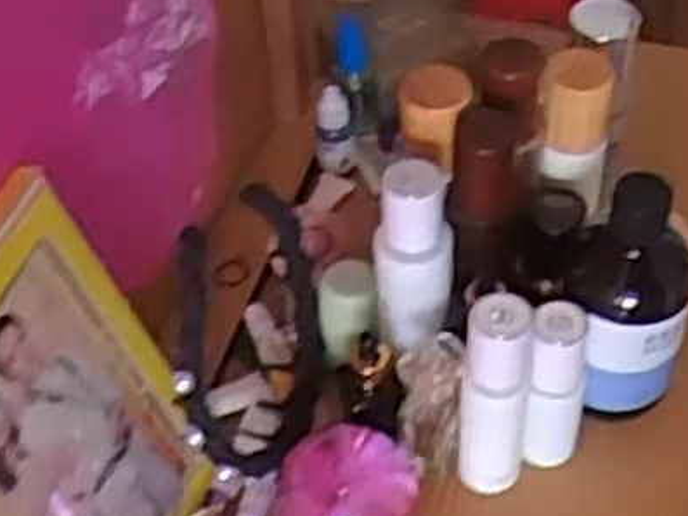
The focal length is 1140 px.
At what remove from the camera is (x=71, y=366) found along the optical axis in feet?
1.81

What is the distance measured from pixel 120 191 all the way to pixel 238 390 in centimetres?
14.7

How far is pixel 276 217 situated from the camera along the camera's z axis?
2.028ft

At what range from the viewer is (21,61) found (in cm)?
54.9

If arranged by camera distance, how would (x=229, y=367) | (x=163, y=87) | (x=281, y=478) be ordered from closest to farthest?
1. (x=163, y=87)
2. (x=281, y=478)
3. (x=229, y=367)

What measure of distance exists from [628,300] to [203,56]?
0.815 feet

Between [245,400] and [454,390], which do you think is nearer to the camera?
[454,390]

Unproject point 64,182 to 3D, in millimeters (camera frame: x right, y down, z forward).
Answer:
(-140, -38, 591)

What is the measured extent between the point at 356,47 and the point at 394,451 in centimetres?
29.8

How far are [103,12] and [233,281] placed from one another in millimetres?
233

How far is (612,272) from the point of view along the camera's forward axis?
23.52 inches

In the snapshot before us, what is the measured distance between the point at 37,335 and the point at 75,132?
104mm

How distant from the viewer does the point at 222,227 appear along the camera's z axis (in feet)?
2.65

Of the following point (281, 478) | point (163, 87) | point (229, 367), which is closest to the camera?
point (163, 87)

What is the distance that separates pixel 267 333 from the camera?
27.22 inches

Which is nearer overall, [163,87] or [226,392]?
[163,87]

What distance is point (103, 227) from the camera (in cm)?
61.5

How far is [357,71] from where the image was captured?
0.79 meters

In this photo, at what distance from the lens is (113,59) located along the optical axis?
55.3 centimetres

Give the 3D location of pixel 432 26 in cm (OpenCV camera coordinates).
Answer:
(6.7, -17.6, 85.6)

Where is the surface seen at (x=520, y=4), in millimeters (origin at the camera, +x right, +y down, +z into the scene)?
(271, -390, 1718)

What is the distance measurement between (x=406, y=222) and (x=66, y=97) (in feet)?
0.59
